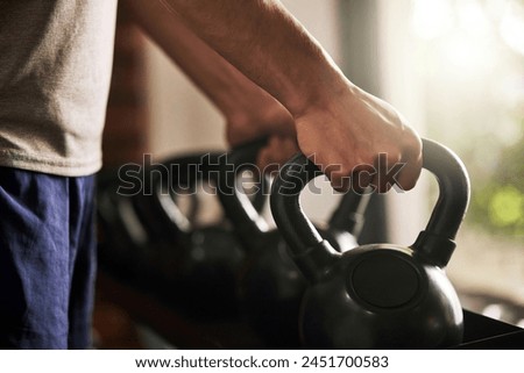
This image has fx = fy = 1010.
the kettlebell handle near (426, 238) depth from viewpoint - 93 centimeters
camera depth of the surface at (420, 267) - 91 centimeters
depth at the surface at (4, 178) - 97 centimeters
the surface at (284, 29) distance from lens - 94 centimeters
